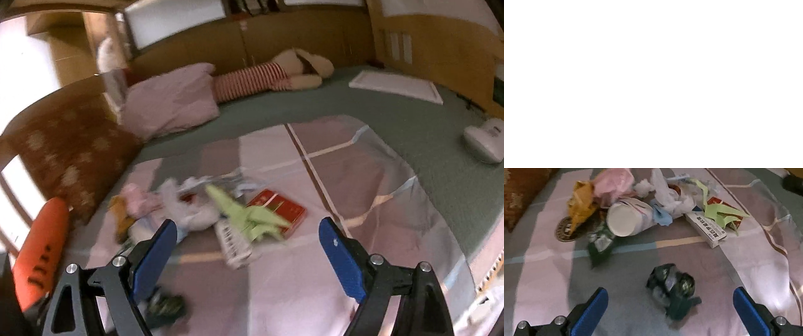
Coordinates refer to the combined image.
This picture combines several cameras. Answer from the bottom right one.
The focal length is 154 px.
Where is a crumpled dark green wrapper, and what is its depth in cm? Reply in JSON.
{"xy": [672, 291], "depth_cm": 17.3}
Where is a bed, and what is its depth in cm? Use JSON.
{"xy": [631, 335], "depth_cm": 17.0}
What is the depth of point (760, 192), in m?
0.469
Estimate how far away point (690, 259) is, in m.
0.260
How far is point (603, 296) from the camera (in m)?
0.098
